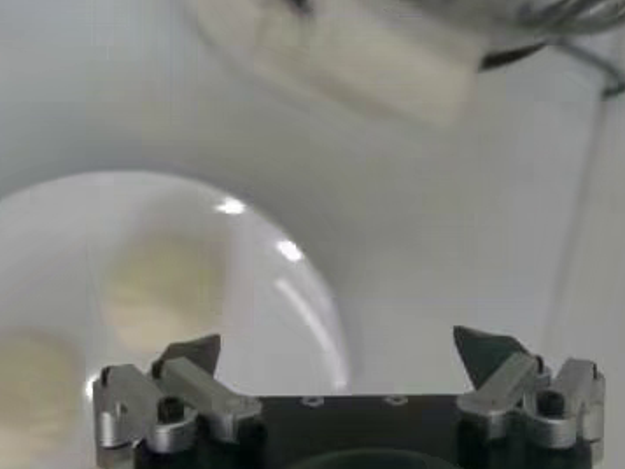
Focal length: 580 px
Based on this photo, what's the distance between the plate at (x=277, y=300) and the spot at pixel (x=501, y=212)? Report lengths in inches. Roughly 8.7 in in a straight line.
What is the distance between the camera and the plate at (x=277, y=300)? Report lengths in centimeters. Approximately 42.2 cm.
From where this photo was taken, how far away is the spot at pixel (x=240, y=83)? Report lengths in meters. Somewhere near 0.418 m.
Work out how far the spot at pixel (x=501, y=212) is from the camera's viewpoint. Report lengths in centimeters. Maybe 50.9 cm.
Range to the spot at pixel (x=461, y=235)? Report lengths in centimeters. 49.5 cm from the camera.
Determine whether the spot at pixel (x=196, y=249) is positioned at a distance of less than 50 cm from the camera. yes
